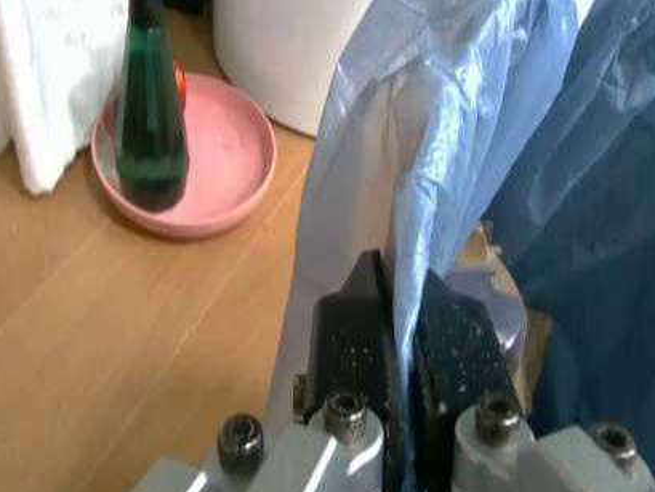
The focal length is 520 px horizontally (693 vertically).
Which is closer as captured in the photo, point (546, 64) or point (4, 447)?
point (546, 64)

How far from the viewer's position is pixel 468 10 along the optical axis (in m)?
0.126

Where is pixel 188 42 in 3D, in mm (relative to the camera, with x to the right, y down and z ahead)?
(-207, -227, 797)

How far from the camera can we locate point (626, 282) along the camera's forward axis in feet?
0.797

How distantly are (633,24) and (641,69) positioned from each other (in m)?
0.019

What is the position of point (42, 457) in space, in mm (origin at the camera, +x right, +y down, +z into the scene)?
(-243, 136, 444)

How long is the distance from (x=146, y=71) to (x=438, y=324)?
48.9 centimetres

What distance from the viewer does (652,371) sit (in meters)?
0.245

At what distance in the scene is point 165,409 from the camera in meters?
0.486

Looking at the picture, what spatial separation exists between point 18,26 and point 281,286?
0.313 metres

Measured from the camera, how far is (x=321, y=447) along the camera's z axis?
7.8 centimetres

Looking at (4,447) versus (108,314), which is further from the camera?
(108,314)

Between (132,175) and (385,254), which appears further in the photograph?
(132,175)

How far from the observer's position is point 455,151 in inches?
4.54

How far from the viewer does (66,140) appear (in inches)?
23.29

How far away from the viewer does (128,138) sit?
22.01 inches

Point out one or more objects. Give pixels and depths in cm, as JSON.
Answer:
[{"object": "pink dish", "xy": [218, 169], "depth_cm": 66.0}, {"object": "crinkly light blue bag", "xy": [609, 137], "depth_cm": 19.5}]
